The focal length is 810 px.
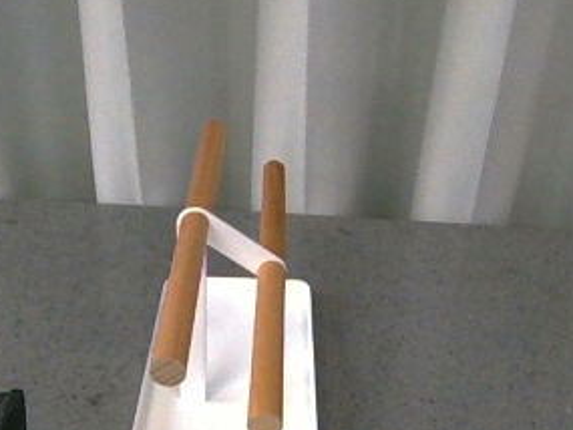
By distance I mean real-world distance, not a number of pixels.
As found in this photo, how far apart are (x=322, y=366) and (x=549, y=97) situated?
0.32 metres

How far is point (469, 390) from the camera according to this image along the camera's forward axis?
51.6 cm

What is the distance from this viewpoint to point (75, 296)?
1.924 ft

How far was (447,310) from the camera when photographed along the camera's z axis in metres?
0.60

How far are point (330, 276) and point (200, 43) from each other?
0.22m

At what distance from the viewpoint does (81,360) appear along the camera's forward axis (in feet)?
1.71

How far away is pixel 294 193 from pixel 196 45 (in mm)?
152

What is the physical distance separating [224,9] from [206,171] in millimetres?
234

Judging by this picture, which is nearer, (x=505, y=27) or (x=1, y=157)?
(x=505, y=27)

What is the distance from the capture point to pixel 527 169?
0.72m

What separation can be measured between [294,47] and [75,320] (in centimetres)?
26.7

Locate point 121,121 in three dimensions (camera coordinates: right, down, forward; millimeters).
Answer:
(-136, -77, 667)

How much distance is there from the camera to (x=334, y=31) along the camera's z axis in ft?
2.07

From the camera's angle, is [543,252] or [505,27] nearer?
[505,27]

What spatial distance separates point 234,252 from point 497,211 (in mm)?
369

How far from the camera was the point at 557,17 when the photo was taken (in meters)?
0.64

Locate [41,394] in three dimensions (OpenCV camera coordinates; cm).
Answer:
(-15.2, 11.2, 49.0)

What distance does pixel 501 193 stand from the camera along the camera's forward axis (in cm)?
71.2

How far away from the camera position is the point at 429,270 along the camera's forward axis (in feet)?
2.12

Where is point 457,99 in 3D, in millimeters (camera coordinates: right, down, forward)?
(139, -93, 662)
